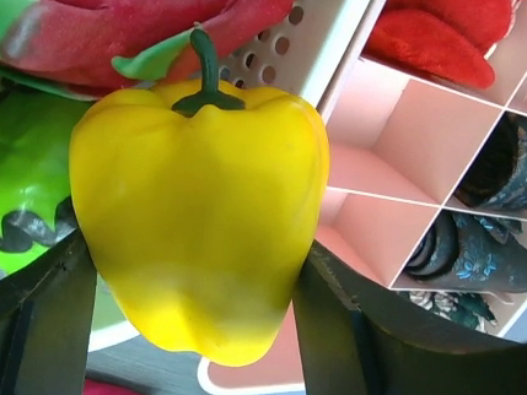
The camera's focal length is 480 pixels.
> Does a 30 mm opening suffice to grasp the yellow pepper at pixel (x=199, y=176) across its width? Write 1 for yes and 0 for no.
0
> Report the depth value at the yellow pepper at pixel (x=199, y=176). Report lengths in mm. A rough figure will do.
109 mm.
